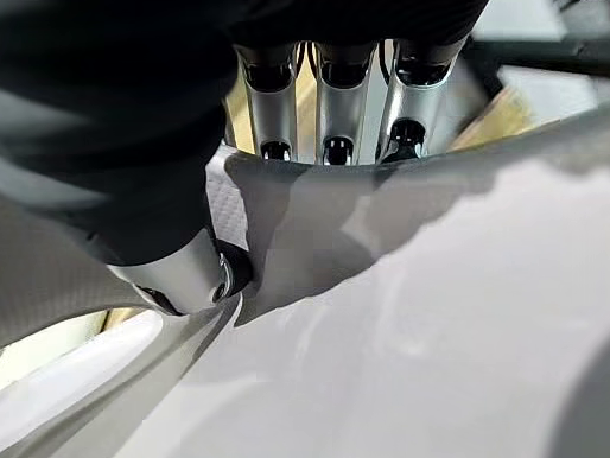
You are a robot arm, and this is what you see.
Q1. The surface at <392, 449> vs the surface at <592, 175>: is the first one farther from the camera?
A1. Yes

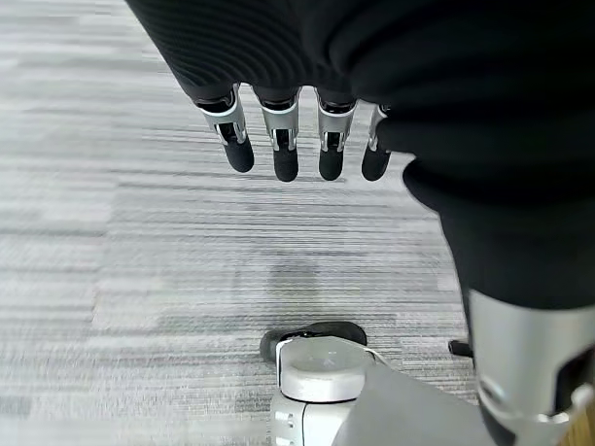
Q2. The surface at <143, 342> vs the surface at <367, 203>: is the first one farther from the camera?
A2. No

